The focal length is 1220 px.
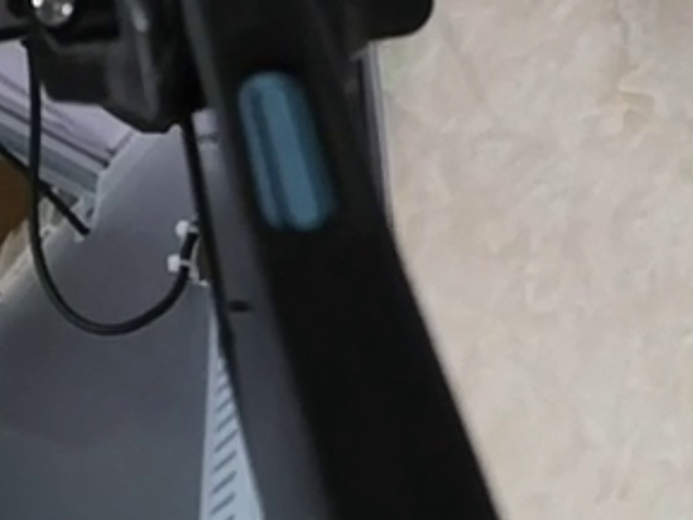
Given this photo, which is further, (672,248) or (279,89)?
(672,248)

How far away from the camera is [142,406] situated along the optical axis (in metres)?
0.613

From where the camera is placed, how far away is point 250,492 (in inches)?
19.02

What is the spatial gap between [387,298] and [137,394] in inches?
22.09

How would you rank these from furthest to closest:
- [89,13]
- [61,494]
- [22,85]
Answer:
1. [22,85]
2. [61,494]
3. [89,13]

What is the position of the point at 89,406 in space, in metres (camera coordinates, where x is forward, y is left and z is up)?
(0.679, 0.145, -0.083)

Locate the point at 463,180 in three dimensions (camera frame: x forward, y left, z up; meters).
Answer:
(0.468, -0.045, 0.030)

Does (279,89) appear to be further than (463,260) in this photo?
No

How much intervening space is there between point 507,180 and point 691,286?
115mm

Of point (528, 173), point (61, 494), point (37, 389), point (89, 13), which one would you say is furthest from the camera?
point (37, 389)

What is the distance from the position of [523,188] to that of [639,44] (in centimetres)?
6.4

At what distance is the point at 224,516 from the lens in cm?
49.2

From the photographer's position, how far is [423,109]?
523 mm

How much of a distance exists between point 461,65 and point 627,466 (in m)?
0.228

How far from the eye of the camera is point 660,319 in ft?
1.137

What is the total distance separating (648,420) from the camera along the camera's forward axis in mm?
333

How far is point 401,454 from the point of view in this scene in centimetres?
7.3

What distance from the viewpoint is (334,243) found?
8.4 cm

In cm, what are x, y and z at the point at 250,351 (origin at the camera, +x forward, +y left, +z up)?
(8.7, 0.7, -0.7)

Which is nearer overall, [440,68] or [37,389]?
[440,68]

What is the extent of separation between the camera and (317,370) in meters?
0.078

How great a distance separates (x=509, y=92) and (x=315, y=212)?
15.52 inches

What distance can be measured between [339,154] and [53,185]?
31.94 inches
